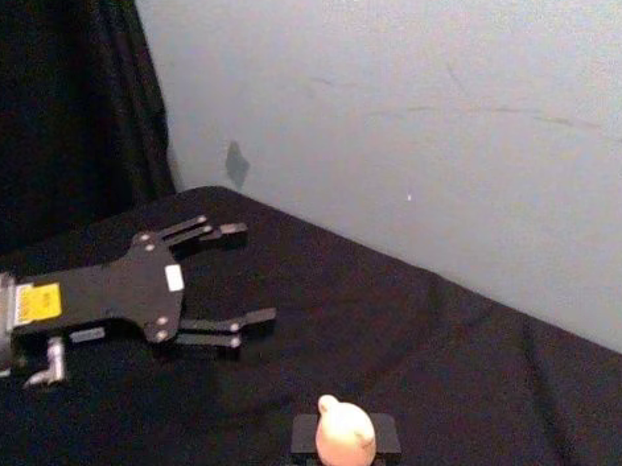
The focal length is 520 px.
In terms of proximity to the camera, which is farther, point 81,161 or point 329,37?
point 81,161

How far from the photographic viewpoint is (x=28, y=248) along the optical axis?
70.0 centimetres

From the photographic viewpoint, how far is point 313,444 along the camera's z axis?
0.141 metres

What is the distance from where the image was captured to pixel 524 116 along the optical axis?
0.410 metres

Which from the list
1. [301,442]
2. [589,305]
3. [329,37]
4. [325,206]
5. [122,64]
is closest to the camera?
[301,442]

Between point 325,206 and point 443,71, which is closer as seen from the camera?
point 443,71

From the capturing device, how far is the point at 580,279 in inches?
16.51

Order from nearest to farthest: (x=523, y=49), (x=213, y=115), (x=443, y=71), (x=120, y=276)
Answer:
(x=120, y=276) → (x=523, y=49) → (x=443, y=71) → (x=213, y=115)

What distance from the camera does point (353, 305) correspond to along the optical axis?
19.79 inches

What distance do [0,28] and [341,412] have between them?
2.743ft

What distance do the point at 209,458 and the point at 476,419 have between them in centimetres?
19.1

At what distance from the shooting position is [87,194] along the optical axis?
904mm

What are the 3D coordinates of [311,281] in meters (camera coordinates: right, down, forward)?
(0.000, 0.052, 0.549)

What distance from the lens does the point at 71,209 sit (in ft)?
2.923

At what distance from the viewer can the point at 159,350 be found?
0.297 metres

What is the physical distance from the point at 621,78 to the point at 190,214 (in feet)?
1.794

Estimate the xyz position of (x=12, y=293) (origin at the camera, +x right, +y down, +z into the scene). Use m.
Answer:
(-0.172, 0.035, 0.300)

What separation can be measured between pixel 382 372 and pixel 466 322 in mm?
97

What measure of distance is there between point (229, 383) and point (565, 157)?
0.320 m

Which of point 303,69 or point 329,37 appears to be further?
point 303,69

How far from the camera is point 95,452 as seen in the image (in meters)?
0.370

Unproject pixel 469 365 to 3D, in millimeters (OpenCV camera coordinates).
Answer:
(128, 106, 410)

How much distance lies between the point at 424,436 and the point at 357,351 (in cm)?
10.5
